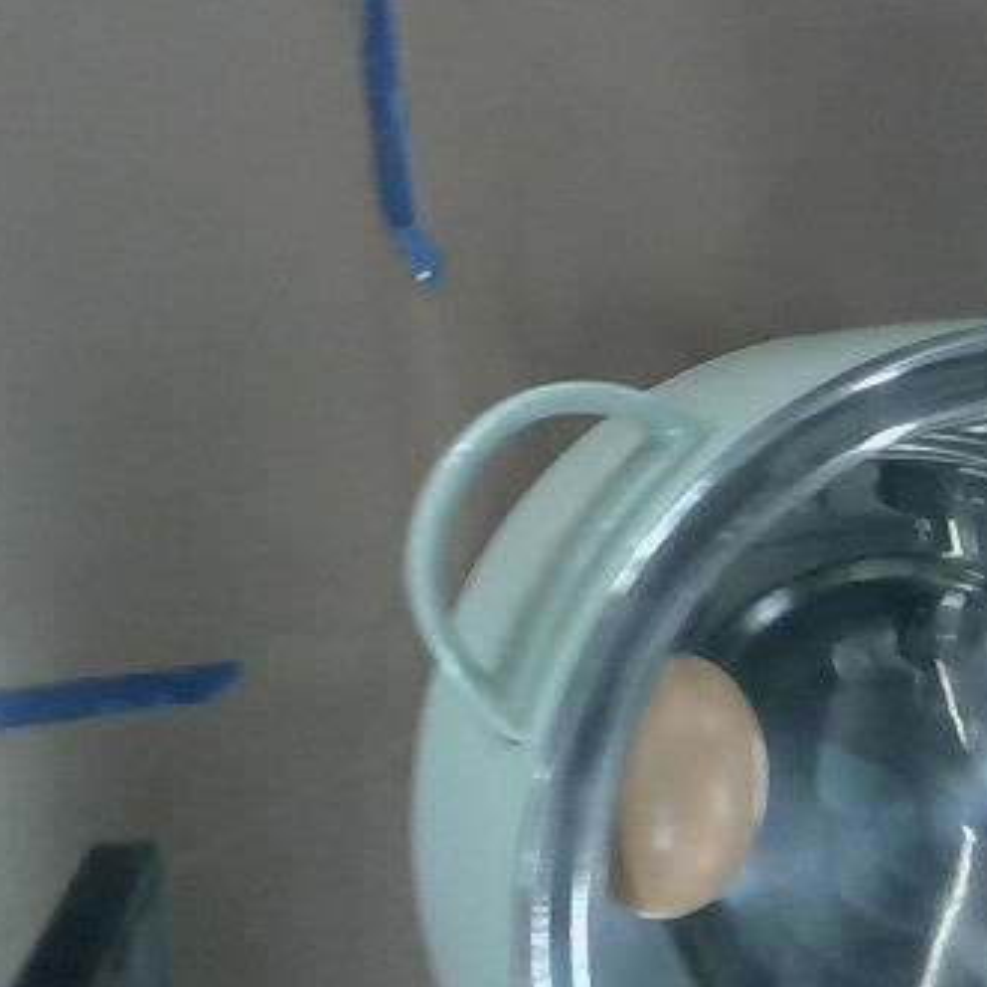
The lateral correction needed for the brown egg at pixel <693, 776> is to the right.
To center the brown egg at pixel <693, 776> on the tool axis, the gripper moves 0.041 m to the right and 0.055 m down.
